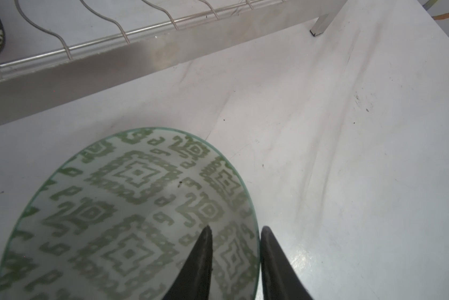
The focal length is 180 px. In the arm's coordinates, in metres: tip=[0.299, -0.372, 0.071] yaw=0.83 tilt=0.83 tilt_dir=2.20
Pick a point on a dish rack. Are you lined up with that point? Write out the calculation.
Dish rack: at (30, 83)
Where the gripper would land, going straight down: (219, 225)
Offset right in the image: about -0.110 m
Offset up in the image: about 0.071 m
Image right, in the arm's axes = (cos(yaw), sin(yaw)) = (cos(0.83), sin(0.83)) = (0.675, 0.738)
Image up, in the arm's axes = (-sin(yaw), cos(yaw)) = (-0.738, 0.675)
Move = offset right * image right + offset up * image up = -0.110 * (0.675, 0.738) + 0.071 * (-0.738, 0.675) = (-0.127, -0.033) m
New position = tip + move = (0.299, -0.372) + (-0.127, -0.033) = (0.172, -0.405) m
Distance to move = sqrt((-0.127)^2 + (-0.033)^2) = 0.131 m
Lined up (within 0.02 m)? 0.131 >= 0.02, so no
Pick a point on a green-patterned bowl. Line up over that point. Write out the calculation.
Green-patterned bowl: at (110, 224)
Where the gripper would land, going straight down: (219, 225)
Offset right in the image: about -0.075 m
Offset up in the image: about 0.005 m
Image right, in the arm's axes = (cos(yaw), sin(yaw)) = (cos(0.83), sin(0.83)) = (0.675, 0.738)
Image up, in the arm's axes = (-sin(yaw), cos(yaw)) = (-0.738, 0.675)
Move = offset right * image right + offset up * image up = -0.075 * (0.675, 0.738) + 0.005 * (-0.738, 0.675) = (-0.054, -0.052) m
New position = tip + move = (0.299, -0.372) + (-0.054, -0.052) = (0.245, -0.424) m
Distance to move = sqrt((-0.054)^2 + (-0.052)^2) = 0.075 m
Lined up to begin with (within 0.02 m)? 0.075 >= 0.02, so no
